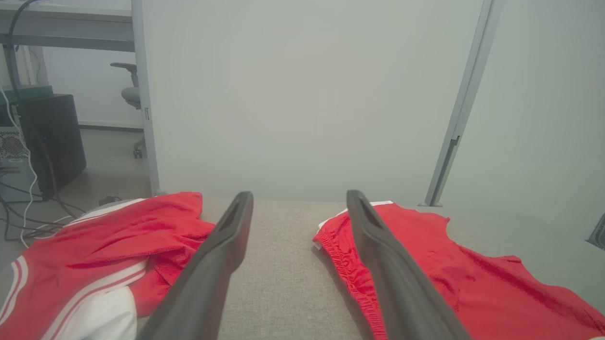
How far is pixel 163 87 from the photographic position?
0.671m

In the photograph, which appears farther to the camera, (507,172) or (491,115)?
(507,172)

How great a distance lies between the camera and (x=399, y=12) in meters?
0.673

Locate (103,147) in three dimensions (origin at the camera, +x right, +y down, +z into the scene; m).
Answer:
(-1.690, -0.196, 1.981)

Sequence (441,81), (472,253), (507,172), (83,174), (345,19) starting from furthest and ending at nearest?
1. (83,174)
2. (507,172)
3. (441,81)
4. (345,19)
5. (472,253)

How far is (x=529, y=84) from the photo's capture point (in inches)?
30.32

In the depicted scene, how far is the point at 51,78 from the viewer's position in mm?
2303

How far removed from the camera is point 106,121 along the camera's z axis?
8.234 ft

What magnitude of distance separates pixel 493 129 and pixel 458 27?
0.370 meters

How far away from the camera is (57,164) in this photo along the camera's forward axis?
3.643 feet

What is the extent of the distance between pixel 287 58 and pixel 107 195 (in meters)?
1.243

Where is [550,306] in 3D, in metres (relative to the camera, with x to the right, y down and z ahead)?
(0.307, 0.168, 0.265)

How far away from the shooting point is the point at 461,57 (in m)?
0.728

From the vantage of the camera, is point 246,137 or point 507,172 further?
point 507,172

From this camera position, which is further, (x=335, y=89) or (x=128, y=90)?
(x=128, y=90)

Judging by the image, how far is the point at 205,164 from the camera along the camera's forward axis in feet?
2.473

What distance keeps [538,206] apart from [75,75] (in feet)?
12.254

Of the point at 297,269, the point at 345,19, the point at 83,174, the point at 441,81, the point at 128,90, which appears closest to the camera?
the point at 297,269

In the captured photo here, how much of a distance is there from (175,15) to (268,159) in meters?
0.457

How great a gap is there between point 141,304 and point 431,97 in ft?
2.833

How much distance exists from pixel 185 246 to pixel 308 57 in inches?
23.89

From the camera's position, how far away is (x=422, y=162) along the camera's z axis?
830 millimetres

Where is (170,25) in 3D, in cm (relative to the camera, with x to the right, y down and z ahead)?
(-34.6, -38.0, 62.4)
